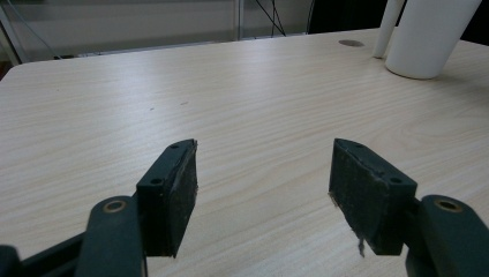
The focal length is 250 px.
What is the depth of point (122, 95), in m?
0.268
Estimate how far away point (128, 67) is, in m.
0.336
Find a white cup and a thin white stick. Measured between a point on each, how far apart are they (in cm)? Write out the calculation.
White cup: at (430, 35), depth ≈ 29.8 cm
Thin white stick: at (388, 28), depth ≈ 35.9 cm
Offset in the image plane ≈ 3.9 cm
Depth offset = 35.9 - 29.8 = 6.1 cm
Distance = √(offset in the image plane² + depth offset²) = √(3.9² + 6.1²) = 7.2 cm
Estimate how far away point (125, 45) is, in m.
1.305
